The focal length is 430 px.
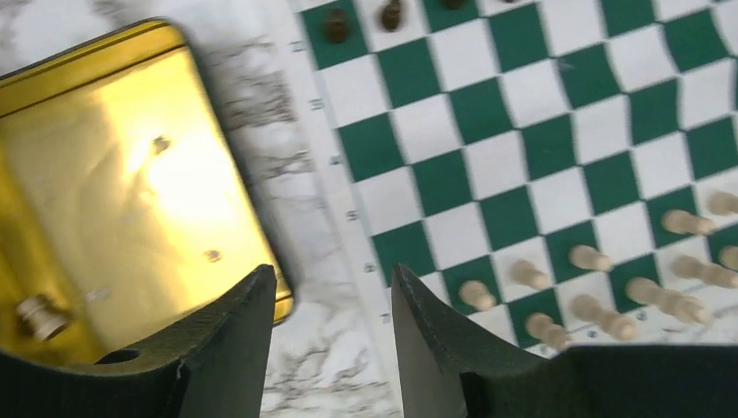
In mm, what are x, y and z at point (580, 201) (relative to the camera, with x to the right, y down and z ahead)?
(142, -5, 296)

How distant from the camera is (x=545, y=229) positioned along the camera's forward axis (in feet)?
0.97

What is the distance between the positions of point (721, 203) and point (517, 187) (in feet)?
0.46

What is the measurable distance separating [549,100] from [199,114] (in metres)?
0.22

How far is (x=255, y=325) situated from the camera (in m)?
0.11

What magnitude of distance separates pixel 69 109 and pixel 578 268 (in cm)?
34.4

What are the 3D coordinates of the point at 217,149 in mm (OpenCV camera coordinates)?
(-95, -37, 268)

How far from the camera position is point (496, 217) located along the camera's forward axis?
292 millimetres

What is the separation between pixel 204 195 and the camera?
270 millimetres

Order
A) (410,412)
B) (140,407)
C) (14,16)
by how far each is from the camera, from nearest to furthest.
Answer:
(140,407)
(410,412)
(14,16)

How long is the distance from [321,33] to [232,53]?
57 millimetres

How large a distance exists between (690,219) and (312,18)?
0.28m

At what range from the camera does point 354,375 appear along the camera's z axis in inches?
11.61

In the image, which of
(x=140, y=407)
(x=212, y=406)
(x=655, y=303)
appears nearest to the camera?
(x=140, y=407)

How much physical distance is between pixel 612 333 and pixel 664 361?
0.27 m

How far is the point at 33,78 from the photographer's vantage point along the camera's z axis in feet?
0.73

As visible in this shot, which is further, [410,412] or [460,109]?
[460,109]

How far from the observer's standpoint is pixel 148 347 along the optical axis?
7.7cm

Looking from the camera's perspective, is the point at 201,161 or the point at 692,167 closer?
the point at 201,161

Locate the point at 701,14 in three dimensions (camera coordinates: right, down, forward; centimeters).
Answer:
(21.6, -12.7, 29.1)

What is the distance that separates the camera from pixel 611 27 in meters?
0.29

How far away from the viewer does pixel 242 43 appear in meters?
0.27

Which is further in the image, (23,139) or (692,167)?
(692,167)
